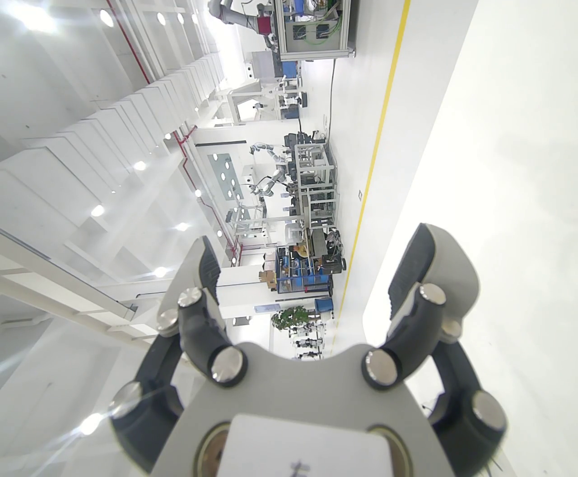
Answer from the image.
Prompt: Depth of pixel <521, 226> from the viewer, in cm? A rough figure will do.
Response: ~20 cm

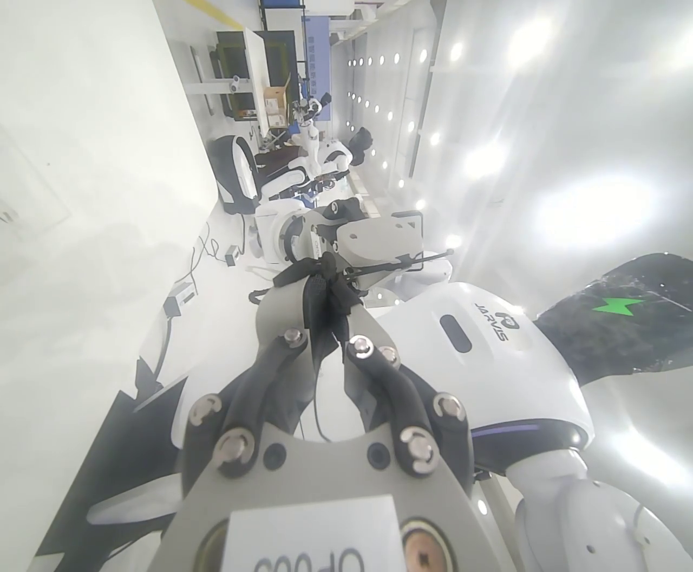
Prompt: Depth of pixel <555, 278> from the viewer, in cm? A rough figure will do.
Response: ~348 cm

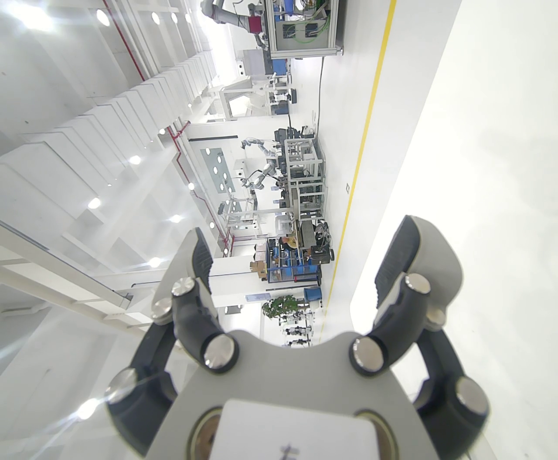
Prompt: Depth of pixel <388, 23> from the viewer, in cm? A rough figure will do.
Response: ~151 cm

